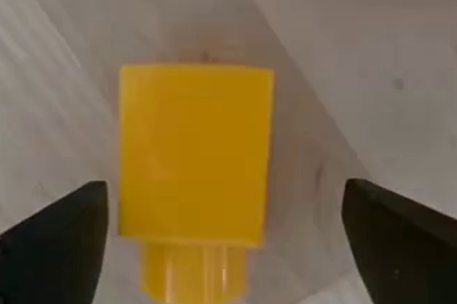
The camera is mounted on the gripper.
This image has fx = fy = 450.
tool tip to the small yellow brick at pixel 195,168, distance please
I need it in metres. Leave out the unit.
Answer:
0.017
